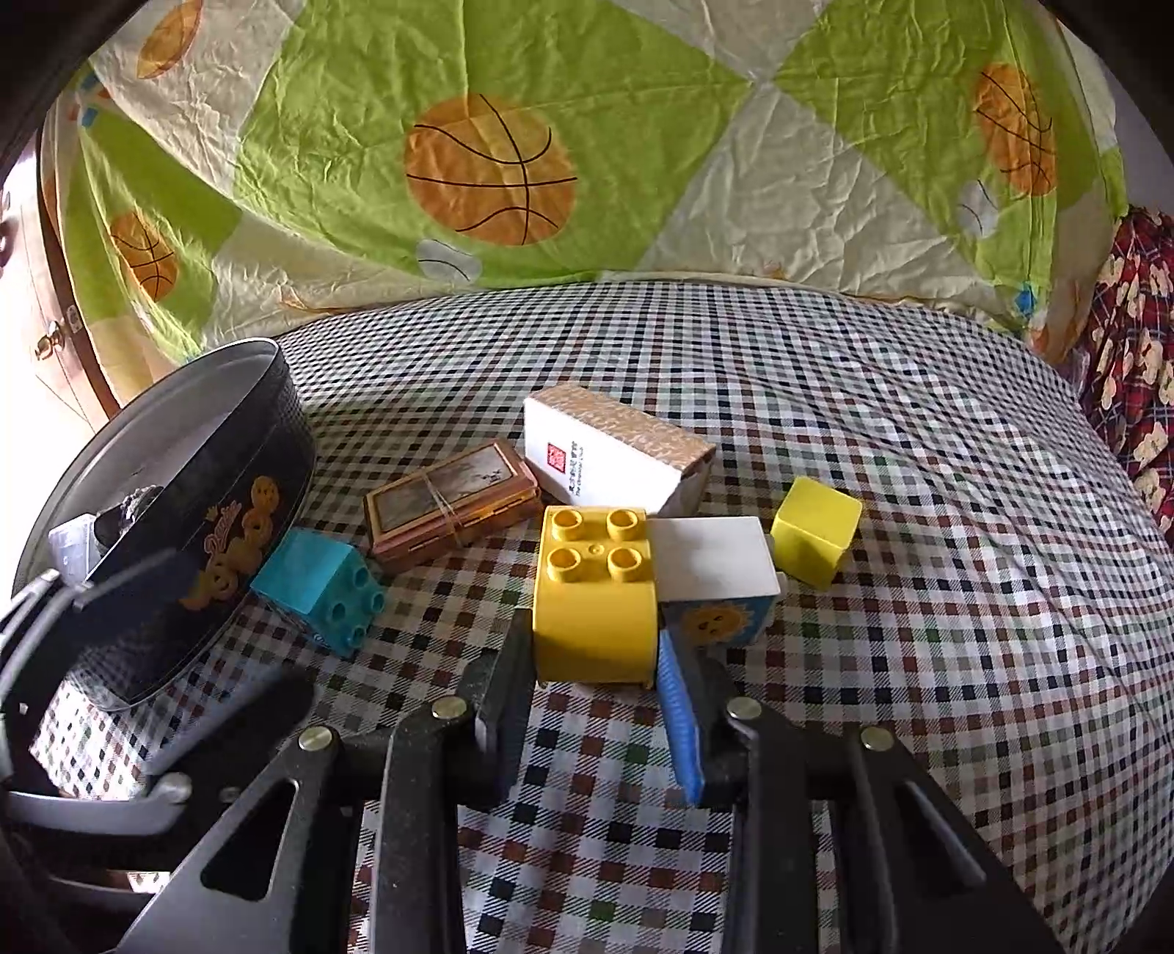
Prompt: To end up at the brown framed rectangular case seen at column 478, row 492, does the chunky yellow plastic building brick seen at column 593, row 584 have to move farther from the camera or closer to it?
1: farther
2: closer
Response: 1

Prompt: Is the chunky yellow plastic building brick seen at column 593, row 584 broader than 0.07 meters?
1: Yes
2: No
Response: 2

